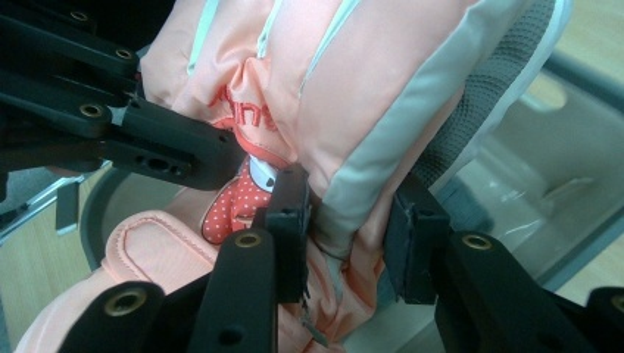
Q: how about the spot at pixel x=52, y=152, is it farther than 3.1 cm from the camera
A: Yes.
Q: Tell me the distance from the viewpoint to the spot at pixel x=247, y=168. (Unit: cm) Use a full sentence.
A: Relative to the camera, the spot at pixel x=247, y=168 sits at a depth of 9.0 cm.
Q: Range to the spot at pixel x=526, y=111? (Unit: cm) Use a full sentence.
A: The spot at pixel x=526, y=111 lies at roughly 19.9 cm from the camera.
